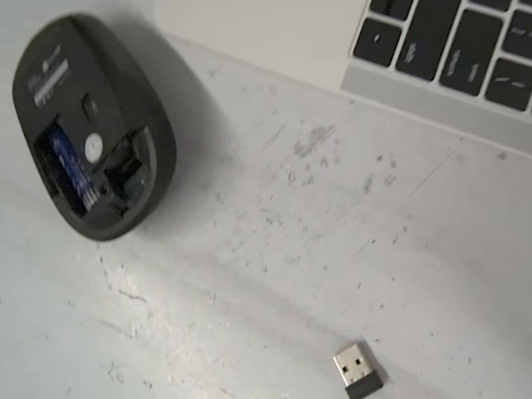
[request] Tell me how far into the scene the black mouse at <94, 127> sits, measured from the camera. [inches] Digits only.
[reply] 8.4
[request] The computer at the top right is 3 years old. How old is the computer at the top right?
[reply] The computer is 3 years old.
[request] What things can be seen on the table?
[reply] There is an upside-down black mouse, a small USB receiver and part of a laptop with black keys.
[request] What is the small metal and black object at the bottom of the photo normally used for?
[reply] It plugs into a computer's USB port to connect a wireless device.
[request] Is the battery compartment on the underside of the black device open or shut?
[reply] Open
